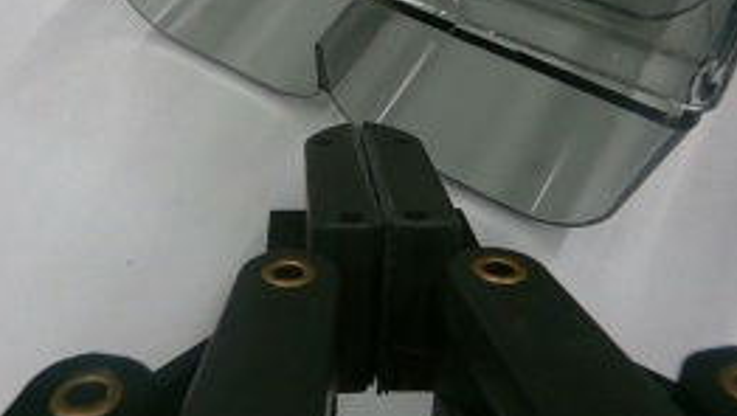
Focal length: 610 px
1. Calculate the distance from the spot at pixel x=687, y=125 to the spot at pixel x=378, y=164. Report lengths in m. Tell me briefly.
Around 0.042 m.
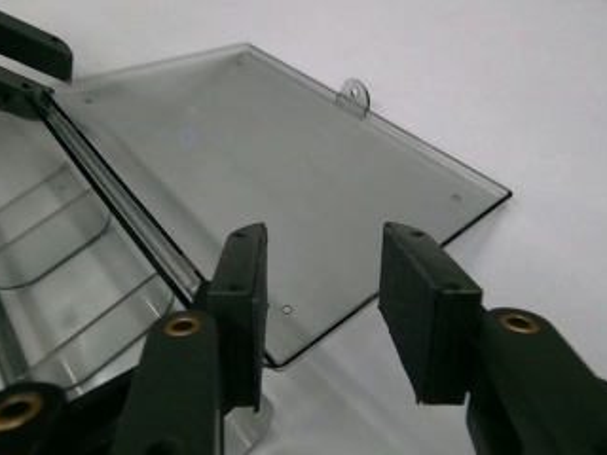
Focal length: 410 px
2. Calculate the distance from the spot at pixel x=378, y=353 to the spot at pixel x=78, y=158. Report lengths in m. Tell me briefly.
Around 0.134 m.
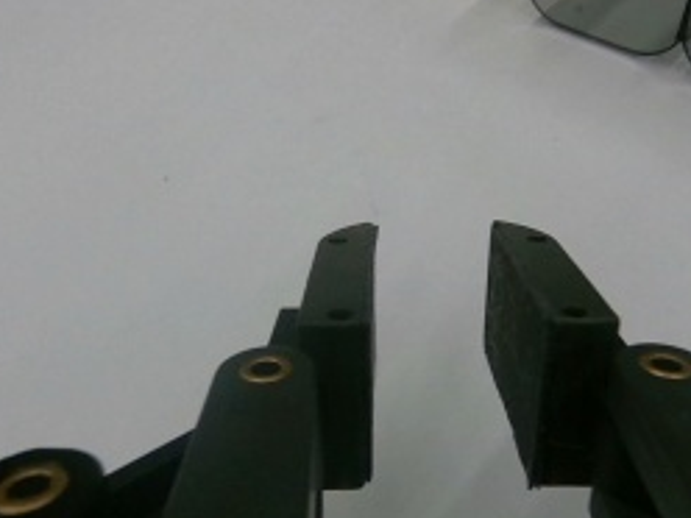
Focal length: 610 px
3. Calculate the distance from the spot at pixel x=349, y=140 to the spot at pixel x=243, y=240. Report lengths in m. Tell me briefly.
Around 0.051 m.
